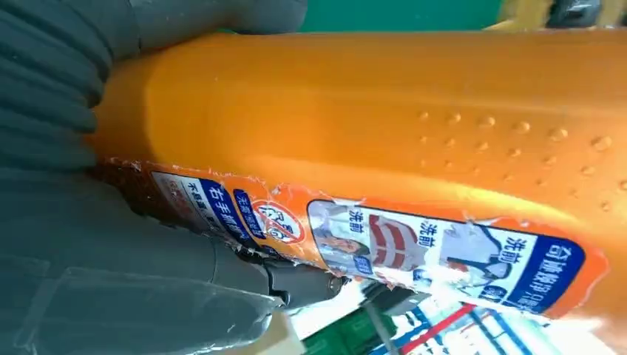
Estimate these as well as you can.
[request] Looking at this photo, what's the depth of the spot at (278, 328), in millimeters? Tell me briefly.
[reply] Looking through the camera, the spot at (278, 328) is about 631 millimeters away.
